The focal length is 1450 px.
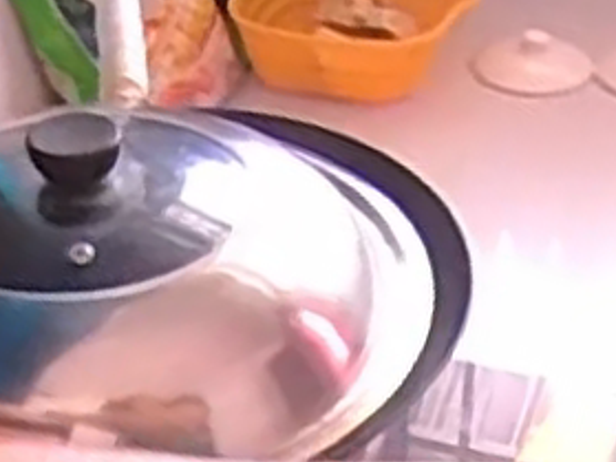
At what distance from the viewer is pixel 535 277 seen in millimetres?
1390

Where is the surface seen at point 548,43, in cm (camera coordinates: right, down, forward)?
(21.7, -16.9, 132.0)

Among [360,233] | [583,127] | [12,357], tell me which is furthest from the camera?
[583,127]

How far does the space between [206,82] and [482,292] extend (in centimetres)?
35.9

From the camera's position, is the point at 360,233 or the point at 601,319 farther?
the point at 601,319

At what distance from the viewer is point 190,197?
27.62 inches

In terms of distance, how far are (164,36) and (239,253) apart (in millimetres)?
525

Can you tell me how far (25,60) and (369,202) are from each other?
50.8 centimetres

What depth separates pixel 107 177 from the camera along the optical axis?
2.144ft

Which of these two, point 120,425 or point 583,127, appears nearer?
point 120,425

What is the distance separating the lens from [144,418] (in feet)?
2.002

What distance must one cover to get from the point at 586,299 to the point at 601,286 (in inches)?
0.79

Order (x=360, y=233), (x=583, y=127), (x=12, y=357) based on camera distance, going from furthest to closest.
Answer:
(x=583, y=127) > (x=360, y=233) > (x=12, y=357)

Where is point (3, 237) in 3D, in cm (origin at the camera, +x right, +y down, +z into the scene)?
(-13.0, 0.3, 62.0)

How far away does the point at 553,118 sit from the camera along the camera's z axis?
51.62 inches

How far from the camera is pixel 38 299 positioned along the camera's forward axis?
594mm

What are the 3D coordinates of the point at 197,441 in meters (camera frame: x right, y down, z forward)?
(-0.047, 0.089, 0.618)

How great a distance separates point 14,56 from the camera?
1.154 m

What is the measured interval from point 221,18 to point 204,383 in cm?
67.3

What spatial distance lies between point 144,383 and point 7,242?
8.4 centimetres

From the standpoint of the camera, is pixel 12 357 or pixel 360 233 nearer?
pixel 12 357

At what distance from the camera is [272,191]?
70.6 cm

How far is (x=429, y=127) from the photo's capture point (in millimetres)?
1325
